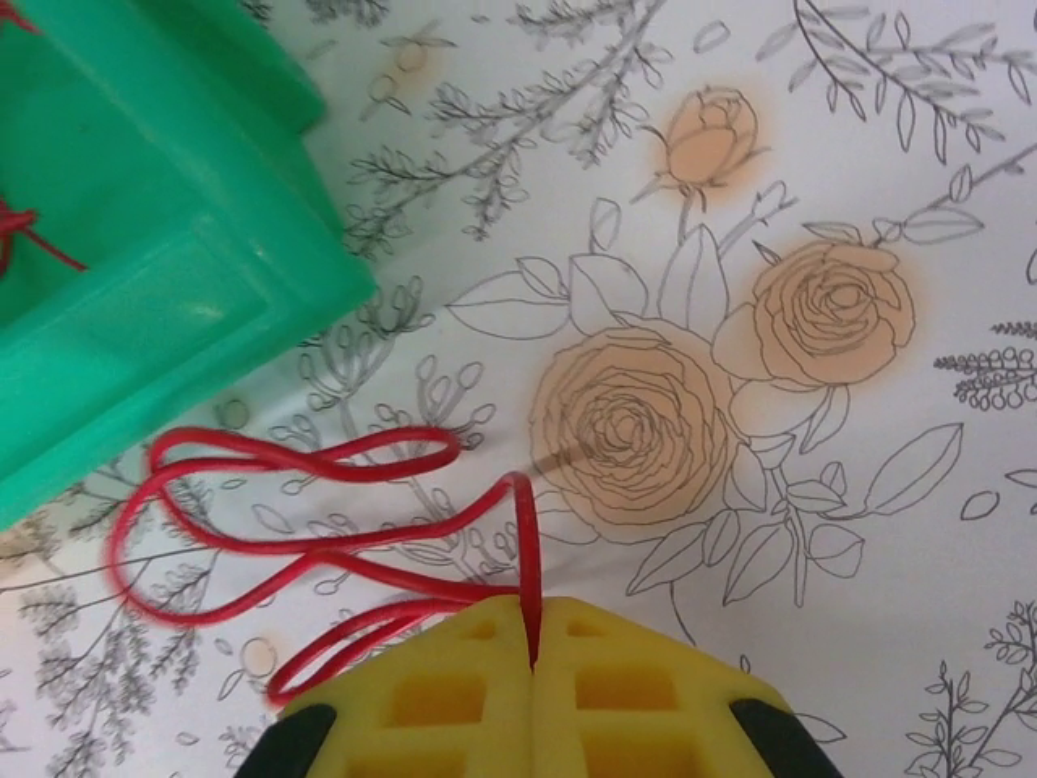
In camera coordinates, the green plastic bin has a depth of 8.5 centimetres.
